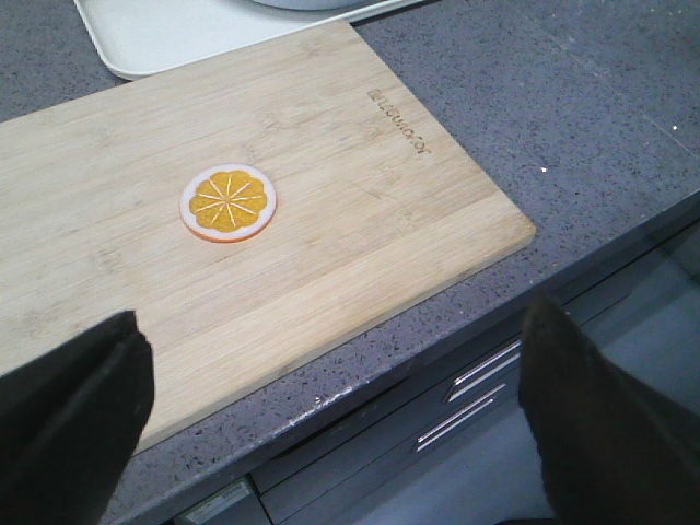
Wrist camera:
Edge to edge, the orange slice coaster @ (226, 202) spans 2.2 inches.
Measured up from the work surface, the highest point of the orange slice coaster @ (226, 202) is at 0.6 inches.
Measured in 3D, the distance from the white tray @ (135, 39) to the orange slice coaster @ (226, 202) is 7.7 inches.
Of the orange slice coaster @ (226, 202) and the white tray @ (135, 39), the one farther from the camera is the white tray.
